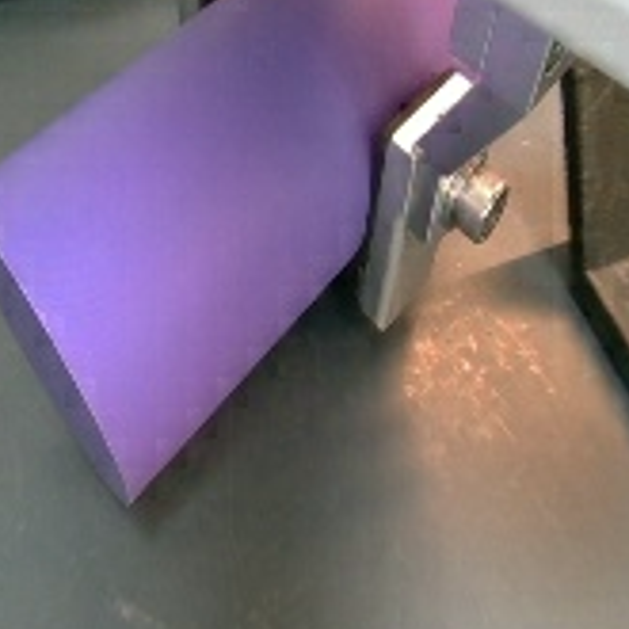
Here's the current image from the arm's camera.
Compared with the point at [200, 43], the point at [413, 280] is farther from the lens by 0.024 m.
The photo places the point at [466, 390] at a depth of 0.141 m.
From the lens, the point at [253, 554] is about 0.120 m away.
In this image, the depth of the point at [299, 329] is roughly 0.146 m.
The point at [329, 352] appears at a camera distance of 0.143 m.
